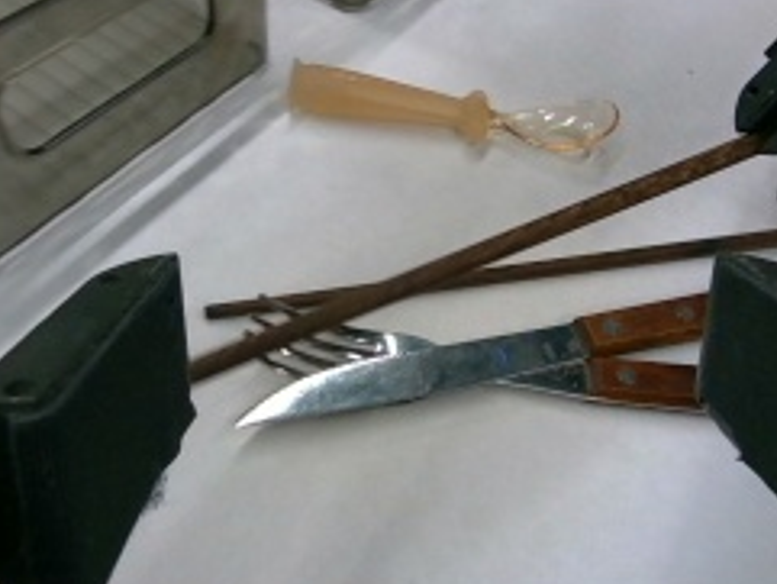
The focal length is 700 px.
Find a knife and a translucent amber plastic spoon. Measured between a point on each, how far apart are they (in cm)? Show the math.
Knife: pixel (559, 359), depth ≈ 21.5 cm
Translucent amber plastic spoon: pixel (336, 91), depth ≈ 26.9 cm
Gap across the image ≈ 11.9 cm
Depth gap = 26.9 − 21.5 = 5.4 cm
Straight-line distance = √(gap across the image² + depth gap²) = √(11.9² + 5.4²) = 13.1 cm
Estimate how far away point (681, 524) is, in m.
0.196
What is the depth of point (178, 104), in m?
0.256
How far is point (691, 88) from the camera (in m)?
0.312
